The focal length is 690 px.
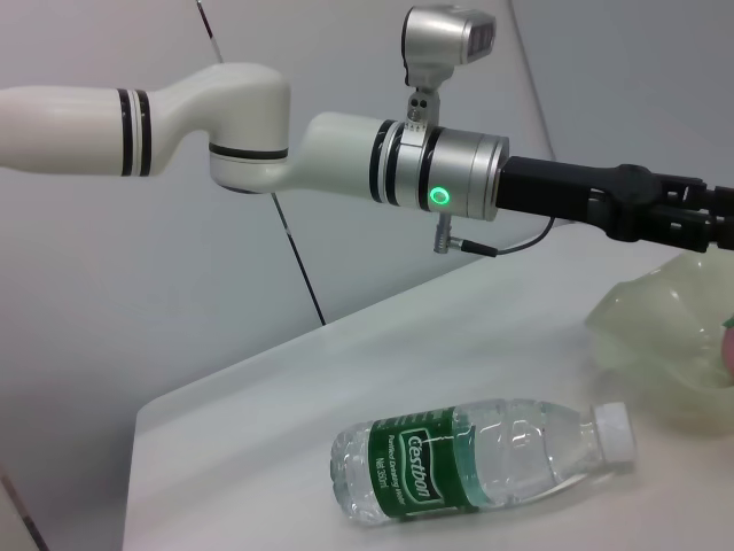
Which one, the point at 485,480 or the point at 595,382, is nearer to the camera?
the point at 485,480

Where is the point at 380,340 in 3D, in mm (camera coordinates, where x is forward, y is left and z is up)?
(762, -6, -69)

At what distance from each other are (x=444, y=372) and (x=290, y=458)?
0.156 meters

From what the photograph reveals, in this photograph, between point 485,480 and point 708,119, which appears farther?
point 708,119

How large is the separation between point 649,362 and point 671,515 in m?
0.081

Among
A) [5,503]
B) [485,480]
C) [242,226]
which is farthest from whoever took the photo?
[5,503]

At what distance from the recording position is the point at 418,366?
65.9 centimetres

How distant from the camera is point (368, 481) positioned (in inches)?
16.40

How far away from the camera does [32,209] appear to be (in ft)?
2.522

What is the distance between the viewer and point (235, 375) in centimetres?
80.5

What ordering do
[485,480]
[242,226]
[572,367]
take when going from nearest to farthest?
[485,480] → [572,367] → [242,226]

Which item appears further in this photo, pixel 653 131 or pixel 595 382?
pixel 653 131

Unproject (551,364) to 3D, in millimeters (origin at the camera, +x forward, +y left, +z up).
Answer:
(574, -146, -72)

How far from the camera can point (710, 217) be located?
1.377 feet

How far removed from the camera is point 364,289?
91.9cm

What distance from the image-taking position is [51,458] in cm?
82.1

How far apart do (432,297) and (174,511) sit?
0.401 m

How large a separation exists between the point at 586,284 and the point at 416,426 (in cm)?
36.6

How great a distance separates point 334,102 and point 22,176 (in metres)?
0.360

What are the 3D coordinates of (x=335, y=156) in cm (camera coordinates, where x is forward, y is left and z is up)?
(48.1, 2.7, 8.3)

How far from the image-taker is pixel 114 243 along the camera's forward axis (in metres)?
0.803

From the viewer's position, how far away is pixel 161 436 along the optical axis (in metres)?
0.707

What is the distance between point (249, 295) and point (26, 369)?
0.857 feet
